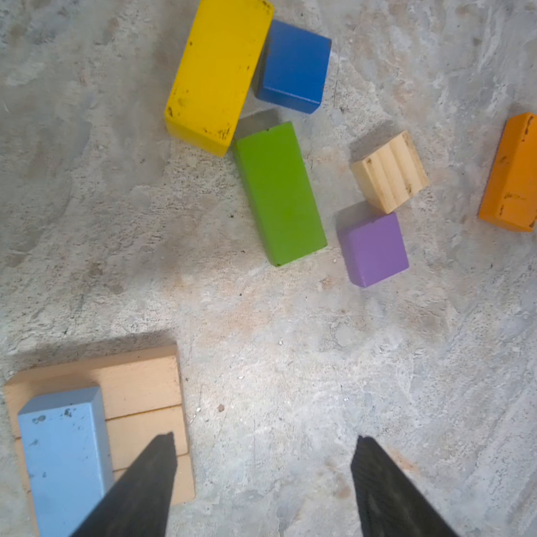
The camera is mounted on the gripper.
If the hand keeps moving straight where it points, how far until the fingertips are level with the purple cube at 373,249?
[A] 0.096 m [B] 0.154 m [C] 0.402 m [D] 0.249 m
[A] 0.096 m
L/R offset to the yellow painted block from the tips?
Left by 0.017 m
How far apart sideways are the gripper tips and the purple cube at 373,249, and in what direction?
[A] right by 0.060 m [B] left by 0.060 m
[A] right by 0.060 m
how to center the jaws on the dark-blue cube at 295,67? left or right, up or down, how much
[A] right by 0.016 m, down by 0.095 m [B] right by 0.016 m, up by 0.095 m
[B] right by 0.016 m, up by 0.095 m
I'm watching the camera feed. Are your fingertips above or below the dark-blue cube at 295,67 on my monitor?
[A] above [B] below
[B] below
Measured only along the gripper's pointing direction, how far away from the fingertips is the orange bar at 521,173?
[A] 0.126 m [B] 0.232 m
[A] 0.126 m
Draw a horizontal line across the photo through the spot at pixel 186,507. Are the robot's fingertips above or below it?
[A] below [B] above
[B] above
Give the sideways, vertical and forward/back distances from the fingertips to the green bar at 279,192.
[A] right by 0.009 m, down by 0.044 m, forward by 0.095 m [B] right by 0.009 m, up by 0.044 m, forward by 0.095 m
[B] right by 0.009 m, up by 0.044 m, forward by 0.095 m
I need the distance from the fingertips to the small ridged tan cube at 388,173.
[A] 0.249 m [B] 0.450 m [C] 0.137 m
[C] 0.137 m
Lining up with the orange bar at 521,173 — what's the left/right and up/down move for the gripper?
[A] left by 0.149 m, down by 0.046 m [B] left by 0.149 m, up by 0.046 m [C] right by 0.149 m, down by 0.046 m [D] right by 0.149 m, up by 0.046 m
[D] right by 0.149 m, up by 0.046 m
